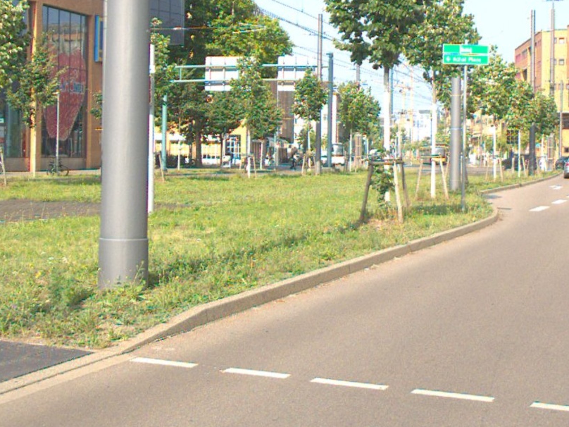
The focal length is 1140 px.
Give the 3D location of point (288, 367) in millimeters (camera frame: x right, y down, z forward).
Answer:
(29, 1007, 7908)

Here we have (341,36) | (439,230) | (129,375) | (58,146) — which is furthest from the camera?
(58,146)

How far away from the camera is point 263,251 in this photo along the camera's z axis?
47.9ft

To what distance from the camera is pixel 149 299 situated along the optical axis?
10.5 m

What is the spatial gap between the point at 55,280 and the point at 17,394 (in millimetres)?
3894

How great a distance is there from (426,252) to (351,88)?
206 ft

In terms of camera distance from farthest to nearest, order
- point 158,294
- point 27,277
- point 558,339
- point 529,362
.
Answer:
point 27,277 → point 158,294 → point 558,339 → point 529,362

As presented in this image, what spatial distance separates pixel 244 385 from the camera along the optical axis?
7.30 metres

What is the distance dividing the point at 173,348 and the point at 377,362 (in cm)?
151

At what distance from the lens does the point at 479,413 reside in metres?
6.75

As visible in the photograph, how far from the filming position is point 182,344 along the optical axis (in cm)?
869

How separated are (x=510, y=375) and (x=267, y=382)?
66.4 inches

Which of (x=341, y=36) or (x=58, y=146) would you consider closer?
(x=341, y=36)

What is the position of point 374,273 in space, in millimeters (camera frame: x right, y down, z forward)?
(1053, 674, 13367)

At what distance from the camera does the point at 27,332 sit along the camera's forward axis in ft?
29.1

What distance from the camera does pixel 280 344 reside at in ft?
28.5

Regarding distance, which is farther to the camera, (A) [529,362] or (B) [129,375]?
(A) [529,362]

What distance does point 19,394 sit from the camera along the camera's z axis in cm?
688

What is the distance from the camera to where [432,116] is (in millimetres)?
31195

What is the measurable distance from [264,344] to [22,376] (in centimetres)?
209

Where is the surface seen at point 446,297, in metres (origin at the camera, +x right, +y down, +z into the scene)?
(1.63, 0.81, 11.51)

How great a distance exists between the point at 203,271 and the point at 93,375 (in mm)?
4801

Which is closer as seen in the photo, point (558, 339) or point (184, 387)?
point (184, 387)
